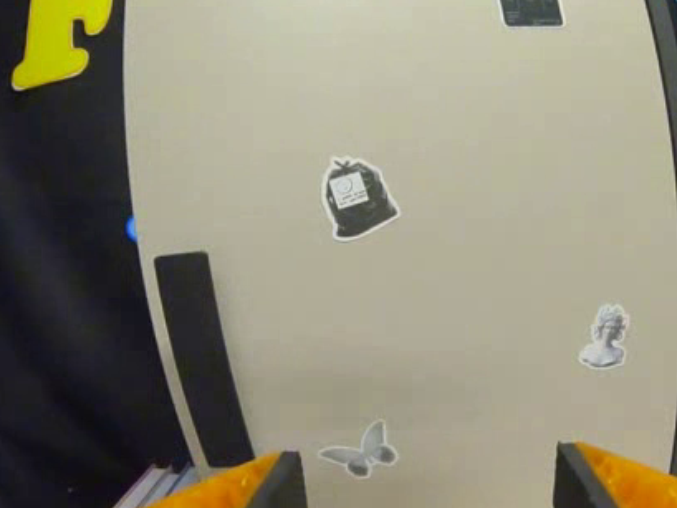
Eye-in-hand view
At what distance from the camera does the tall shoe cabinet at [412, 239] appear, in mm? about 313 millimetres
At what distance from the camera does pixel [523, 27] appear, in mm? about 303 millimetres
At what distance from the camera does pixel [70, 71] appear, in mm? about 807 millimetres
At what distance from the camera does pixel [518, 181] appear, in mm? about 314 millimetres
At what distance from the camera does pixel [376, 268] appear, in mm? about 313 millimetres
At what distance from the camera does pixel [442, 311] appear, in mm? about 319 millimetres
